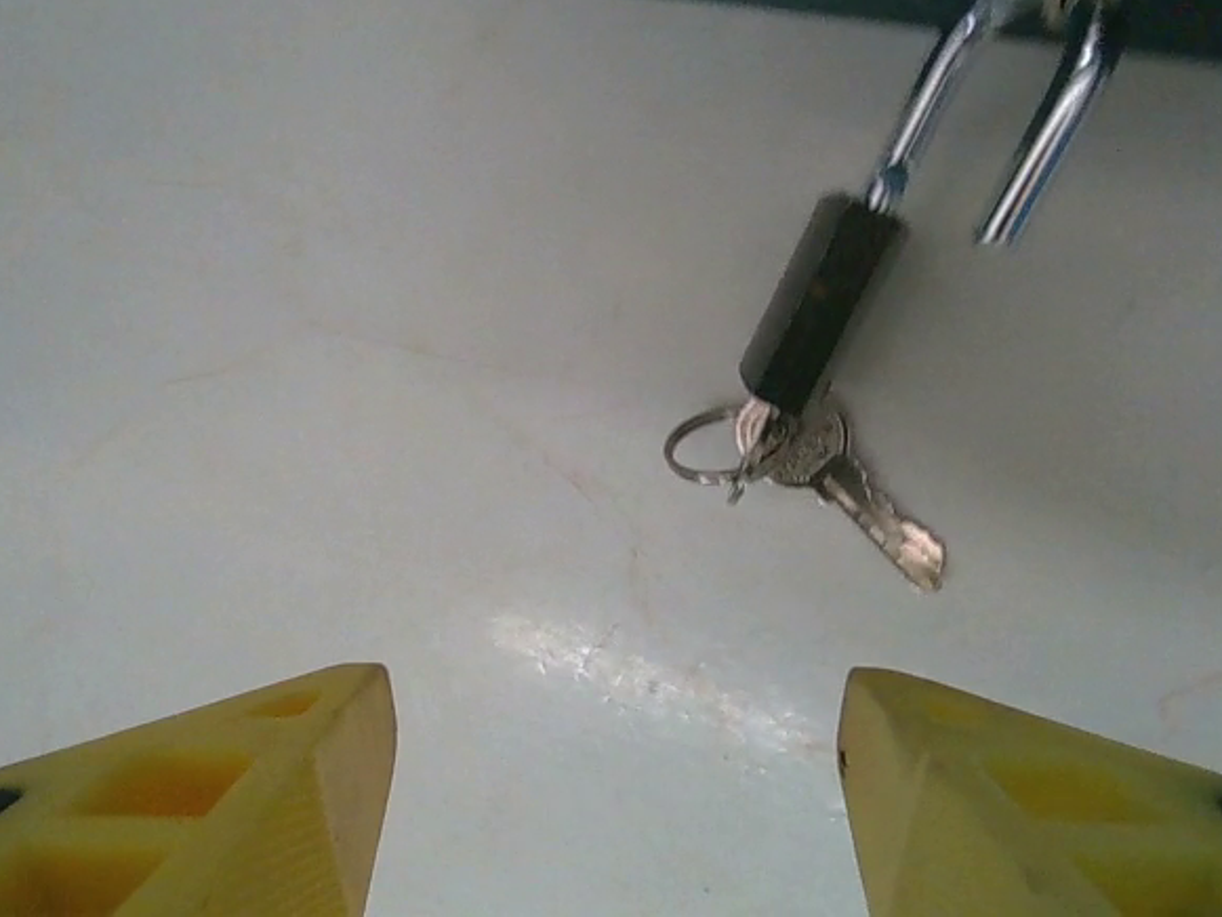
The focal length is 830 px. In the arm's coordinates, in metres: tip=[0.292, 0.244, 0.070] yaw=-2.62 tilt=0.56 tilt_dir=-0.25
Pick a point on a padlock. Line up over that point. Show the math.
Padlock: pixel (823, 312)
Going straight down, the gripper lands at: (750, 578)
Error right in the picture ≈ 0.016 m
Error up in the picture ≈ 0.046 m
Picture right, in the arm's axes = (cos(yaw), sin(yaw)) = (cos(-2.62), sin(-2.62)) = (-0.867, -0.498)
Picture up, in the arm's axes = (-sin(yaw), cos(yaw)) = (0.498, -0.867)
Move = error right × picture right + error up × picture up = 0.016 × (-0.867, -0.498) + 0.046 × (0.498, -0.867) = (0.009, -0.048) m
Goal = tip + move = (0.292, 0.244) + (0.009, -0.048) = (0.301, 0.196) m
Distance to move = √(0.009² + (-0.048)²) = 0.049 m
Lined up before moving (within 0.02 m)? 0.049 ≥ 0.02, so no
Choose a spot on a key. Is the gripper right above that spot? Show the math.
Key: pixel (863, 497)
Going straight down, the gripper lands at: (750, 578)
Error right in the picture ≈ 0.019 m
Error up in the picture ≈ 0.017 m
Picture right, in the arm's axes = (cos(yaw), sin(yaw)) = (cos(-2.62), sin(-2.62)) = (-0.867, -0.498)
Picture up, in the arm's axes = (-sin(yaw), cos(yaw)) = (0.498, -0.867)
Move = error right × picture right + error up × picture up = 0.019 × (-0.867, -0.498) + 0.017 × (0.498, -0.867) = (-0.008, -0.024) m
Goal = tip + move = (0.292, 0.244) + (-0.008, -0.024) = (0.284, 0.220) m
Distance to move = √((-0.008)² + (-0.024)²) = 0.025 m
Lined up (within 0.02 m)? 0.025 ≥ 0.02, so no
